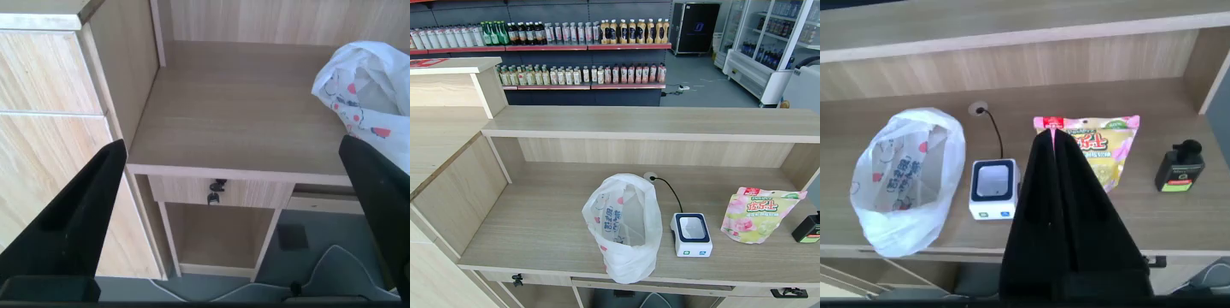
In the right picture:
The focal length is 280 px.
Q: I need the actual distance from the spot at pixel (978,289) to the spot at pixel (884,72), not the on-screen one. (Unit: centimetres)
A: 87.4 centimeters
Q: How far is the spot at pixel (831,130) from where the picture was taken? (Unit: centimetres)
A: 78.7 centimeters
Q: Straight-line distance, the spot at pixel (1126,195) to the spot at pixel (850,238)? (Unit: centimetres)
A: 59.0 centimeters
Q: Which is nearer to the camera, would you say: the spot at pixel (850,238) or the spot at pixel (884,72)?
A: the spot at pixel (850,238)
